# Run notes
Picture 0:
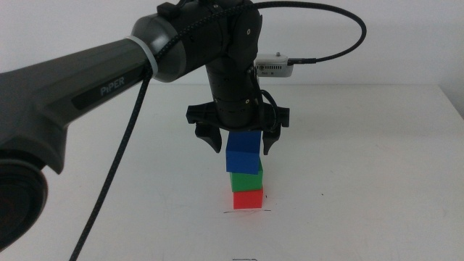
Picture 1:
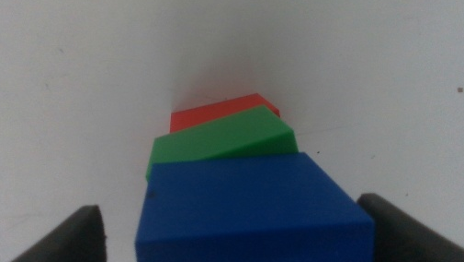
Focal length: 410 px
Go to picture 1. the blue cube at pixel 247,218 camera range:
106 millimetres
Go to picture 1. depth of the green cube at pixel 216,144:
158 millimetres
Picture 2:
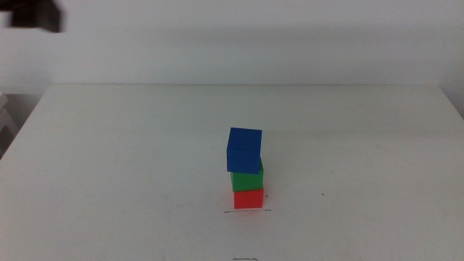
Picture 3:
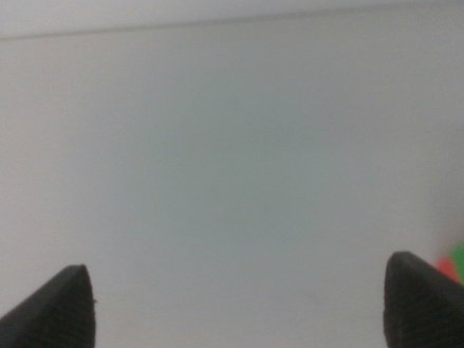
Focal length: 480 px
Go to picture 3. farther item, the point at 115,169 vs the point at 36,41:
the point at 36,41
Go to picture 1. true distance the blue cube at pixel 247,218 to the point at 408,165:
165 millimetres
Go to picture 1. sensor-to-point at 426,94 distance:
231 millimetres
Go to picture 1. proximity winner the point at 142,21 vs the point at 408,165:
the point at 142,21
